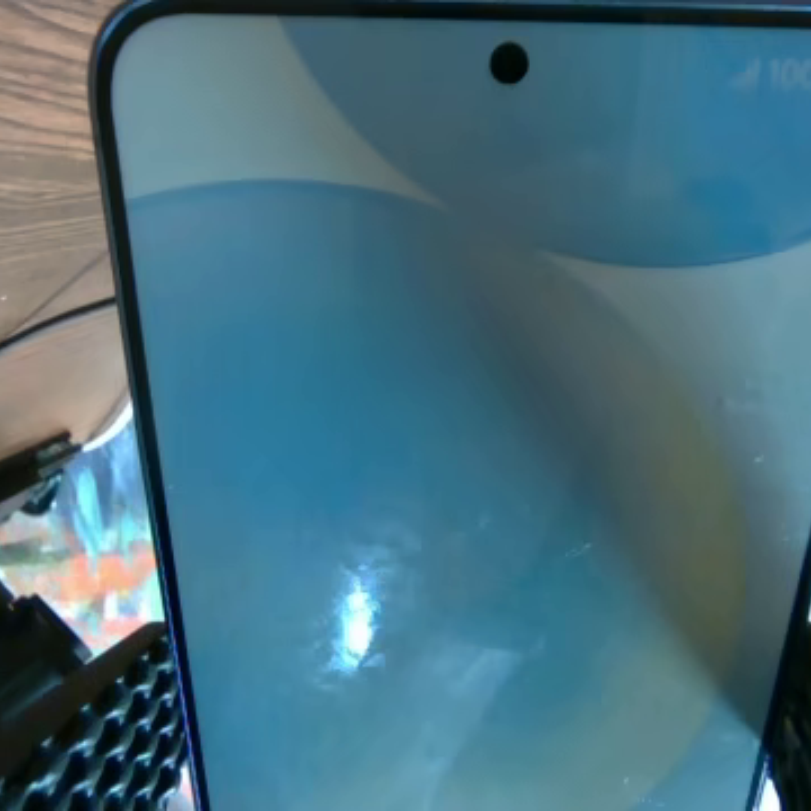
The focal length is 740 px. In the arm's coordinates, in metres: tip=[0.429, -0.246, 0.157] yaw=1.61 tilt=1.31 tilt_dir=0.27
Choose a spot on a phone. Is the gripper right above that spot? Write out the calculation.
Phone: at (505, 224)
Going straight down, the gripper lands at: (452, 665)
Error right in the picture ~ 0.039 m
Error up in the picture ~ 0.016 m
Picture right, in the arm's axes = (cos(yaw), sin(yaw)) = (cos(1.61), sin(1.61)) = (-0.039, 0.999)
Picture up, in the arm's axes = (-sin(yaw), cos(yaw)) = (-0.999, -0.039)
Move = error right * picture right + error up * picture up = 0.039 * (-0.039, 0.999) + 0.016 * (-0.999, -0.039) = (-0.018, 0.038) m
Goal = tip + move = (0.429, -0.246) + (-0.018, 0.038) = (0.411, -0.208) m
Length of the move = sqrt((-0.018)**2 + 0.038**2) = 0.042 m
Lined up (within 0.02 m)? 0.042 >= 0.02, so no
